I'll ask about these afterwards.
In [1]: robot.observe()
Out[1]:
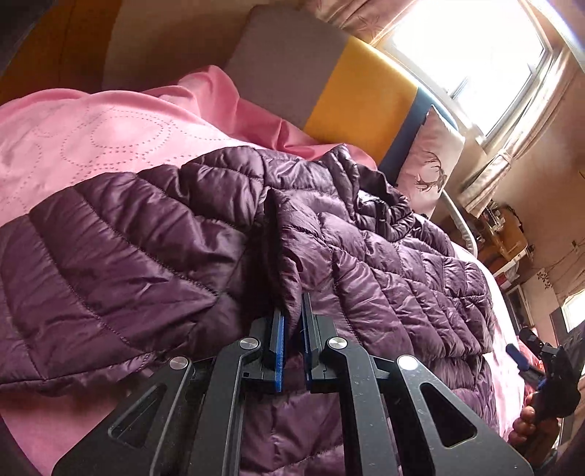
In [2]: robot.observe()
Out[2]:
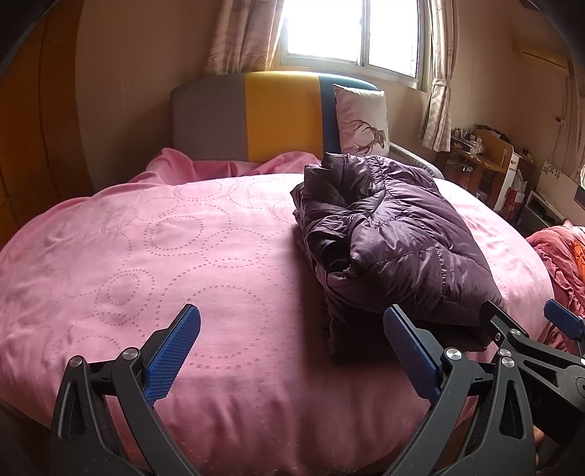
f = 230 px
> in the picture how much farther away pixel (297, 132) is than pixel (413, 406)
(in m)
0.888
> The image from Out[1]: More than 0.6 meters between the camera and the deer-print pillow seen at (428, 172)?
yes
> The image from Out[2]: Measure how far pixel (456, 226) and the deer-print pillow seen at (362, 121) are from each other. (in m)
0.981
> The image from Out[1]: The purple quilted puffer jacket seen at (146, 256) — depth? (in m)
0.125
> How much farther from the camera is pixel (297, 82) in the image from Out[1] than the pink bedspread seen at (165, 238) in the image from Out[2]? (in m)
0.342
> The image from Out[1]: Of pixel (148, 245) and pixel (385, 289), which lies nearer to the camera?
pixel (148, 245)
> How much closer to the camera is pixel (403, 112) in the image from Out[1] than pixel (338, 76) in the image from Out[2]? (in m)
0.215
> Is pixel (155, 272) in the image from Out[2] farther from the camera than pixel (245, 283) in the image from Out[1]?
yes
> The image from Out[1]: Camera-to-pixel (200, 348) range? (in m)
0.107
